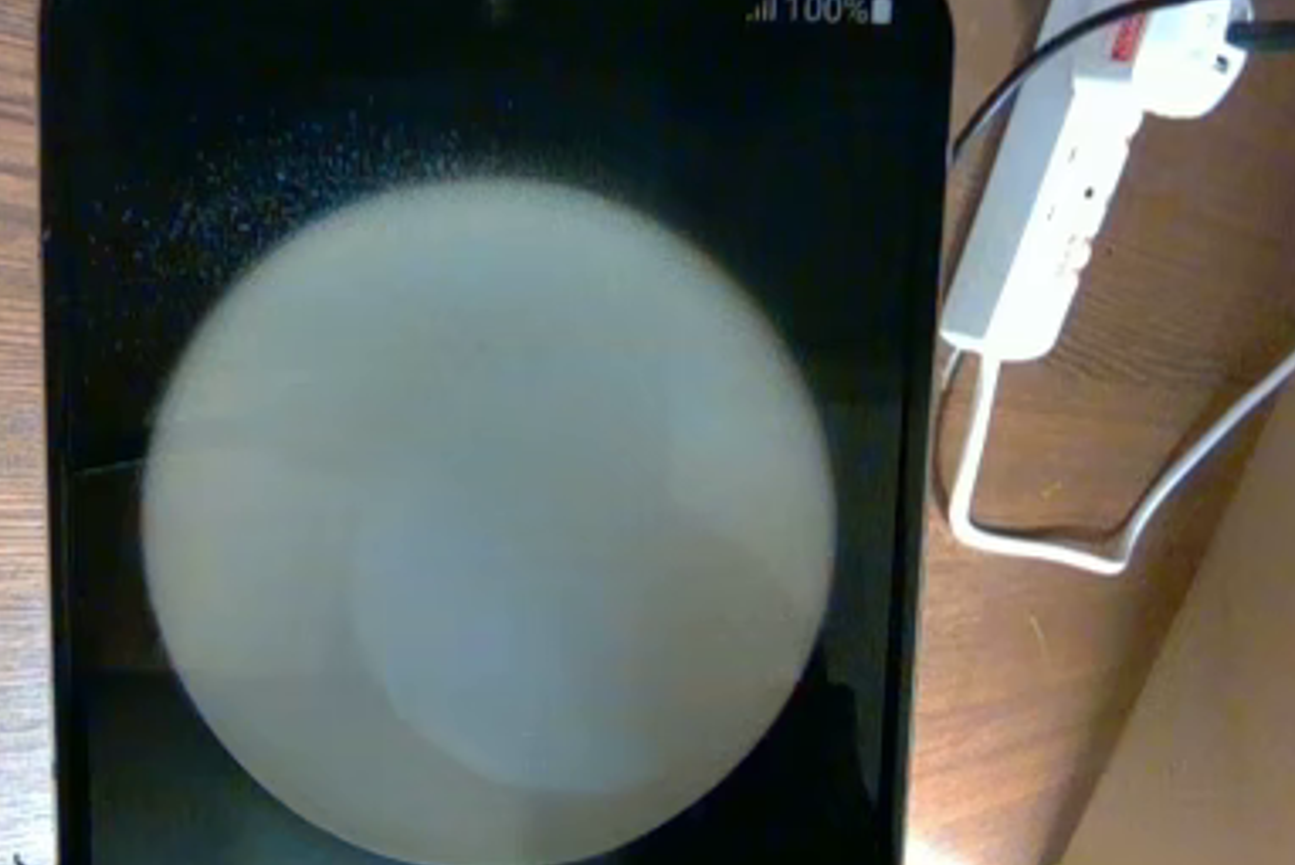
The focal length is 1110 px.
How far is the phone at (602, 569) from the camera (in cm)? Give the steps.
Physical size ~ 7.1 cm
Opposite edges: (55, 569), (917, 569)
Size in the image = 917 - 55 = 862 px
Distance from the camera = focal length * physical size / size in the image = 1110 * 7.1 / 862 = 9.1 cm
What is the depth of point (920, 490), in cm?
9.1
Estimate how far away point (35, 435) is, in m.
0.269
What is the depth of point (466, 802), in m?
0.094
